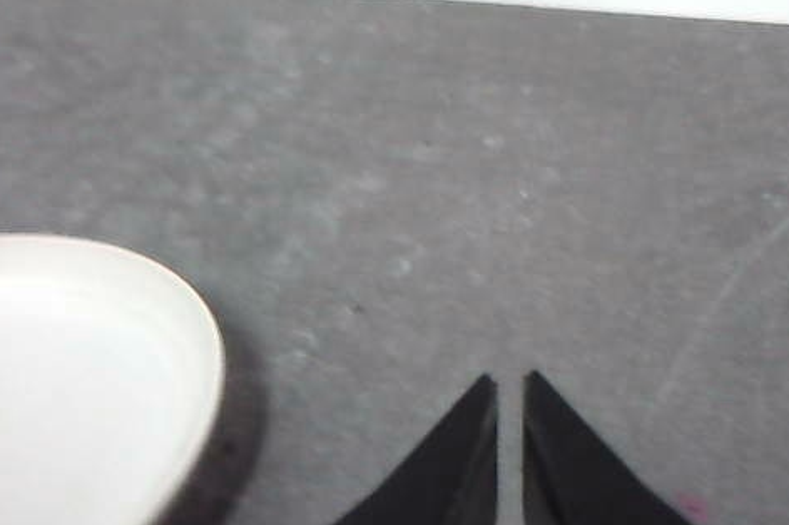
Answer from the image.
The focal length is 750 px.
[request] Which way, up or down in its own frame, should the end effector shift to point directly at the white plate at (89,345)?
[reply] It's down.
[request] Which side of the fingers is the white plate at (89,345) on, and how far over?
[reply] It comes to 164mm left.
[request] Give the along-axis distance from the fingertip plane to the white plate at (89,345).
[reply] 155mm in the pointing direction.
